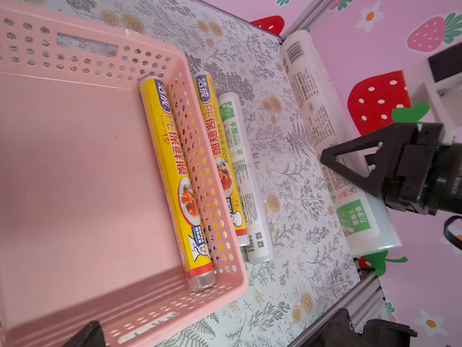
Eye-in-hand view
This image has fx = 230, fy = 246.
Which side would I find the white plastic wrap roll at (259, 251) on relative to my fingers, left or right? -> right
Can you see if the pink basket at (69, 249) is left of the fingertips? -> Yes
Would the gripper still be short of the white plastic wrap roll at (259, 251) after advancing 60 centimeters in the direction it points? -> No
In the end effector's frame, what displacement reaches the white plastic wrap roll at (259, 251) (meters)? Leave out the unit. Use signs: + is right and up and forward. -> [0.066, -0.156, 0.234]
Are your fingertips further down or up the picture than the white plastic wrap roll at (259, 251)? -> Down
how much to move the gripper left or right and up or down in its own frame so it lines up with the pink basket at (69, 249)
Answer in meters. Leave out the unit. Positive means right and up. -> [-0.175, -0.086]
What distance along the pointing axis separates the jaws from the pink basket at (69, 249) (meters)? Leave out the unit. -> 0.153
